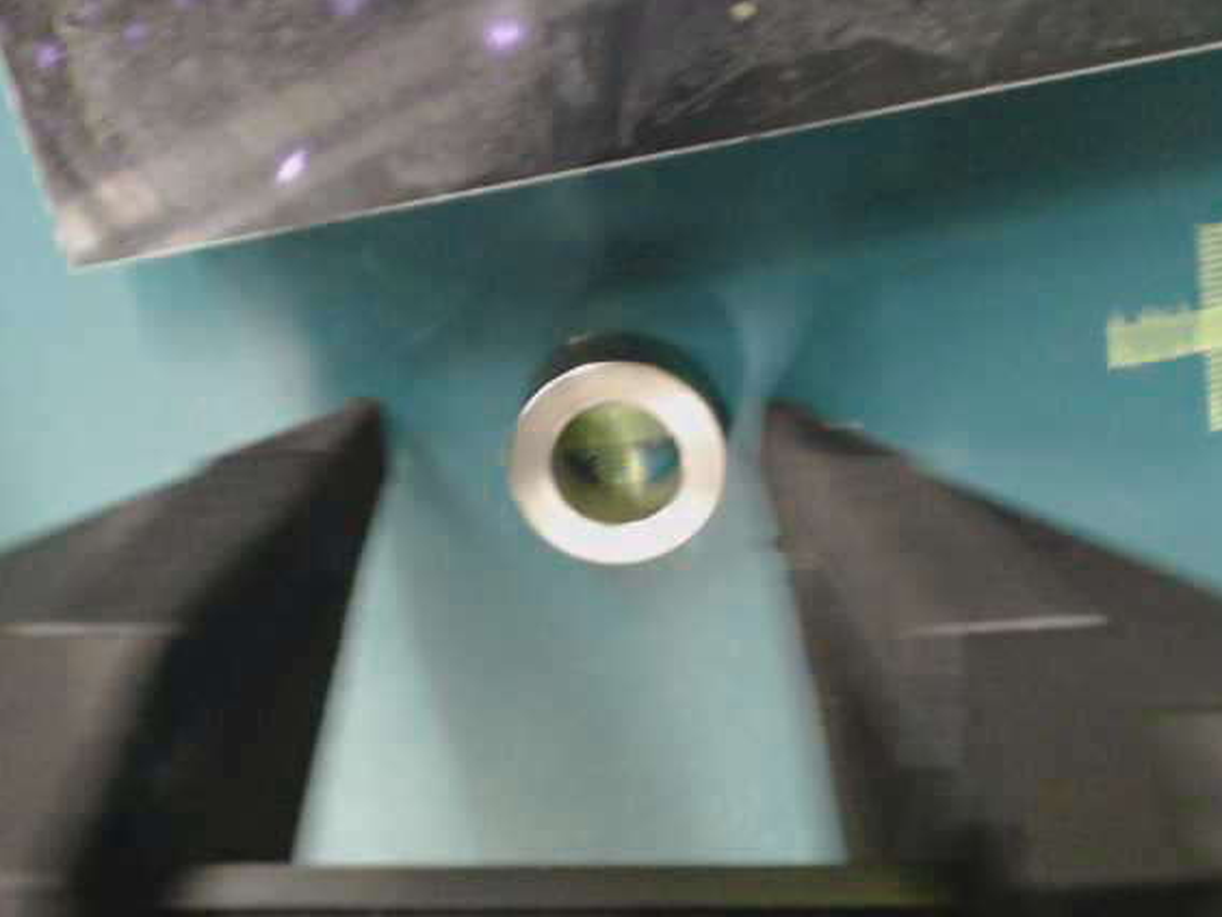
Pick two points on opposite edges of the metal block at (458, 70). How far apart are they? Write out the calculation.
Actual size: about 9.8 cm
Edges: (7, 70), (1093, 70)
Apparent size = 1093 - 7 = 1086 px
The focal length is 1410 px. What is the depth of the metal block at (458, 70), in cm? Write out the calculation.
Distance = focal length * actual size / apparent size = 1410 * 9.8 / 1086 = 12.7 cm
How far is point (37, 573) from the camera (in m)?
0.102
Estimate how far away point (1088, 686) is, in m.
0.082
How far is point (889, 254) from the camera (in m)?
0.156
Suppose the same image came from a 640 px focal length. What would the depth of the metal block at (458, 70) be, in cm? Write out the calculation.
Distance = focal length * actual size / apparent size = 640 * 9.8 / 1086 = 5.8 cm
